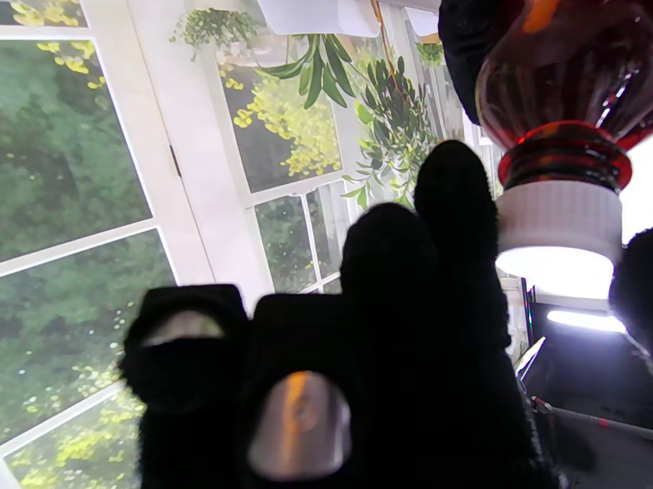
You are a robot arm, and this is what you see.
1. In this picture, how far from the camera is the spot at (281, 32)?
557 millimetres.
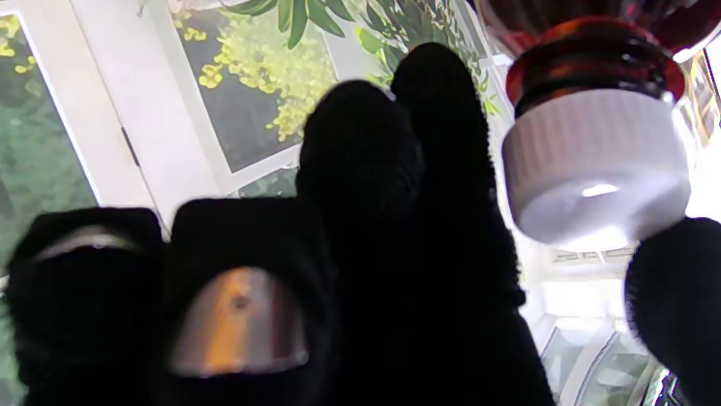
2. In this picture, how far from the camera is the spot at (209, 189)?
538 millimetres.
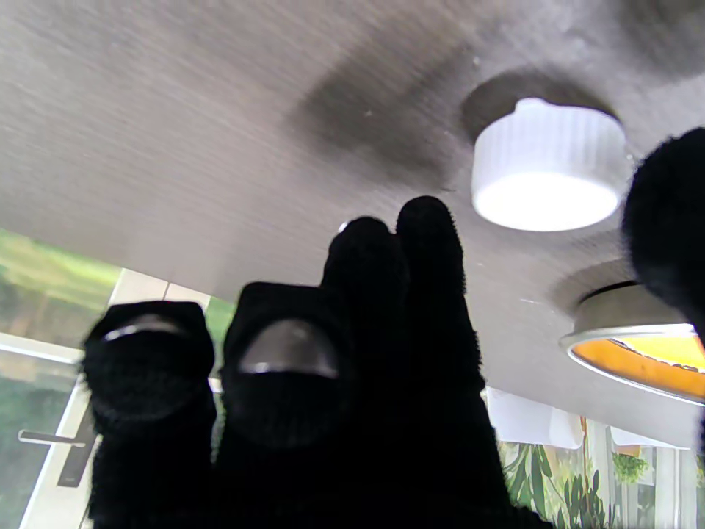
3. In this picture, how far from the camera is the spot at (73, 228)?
261 millimetres.
